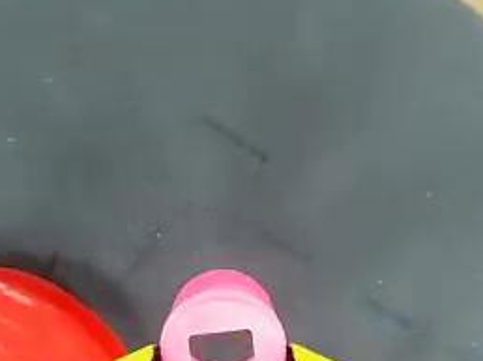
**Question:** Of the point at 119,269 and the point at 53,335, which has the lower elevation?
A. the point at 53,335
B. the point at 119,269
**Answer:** B

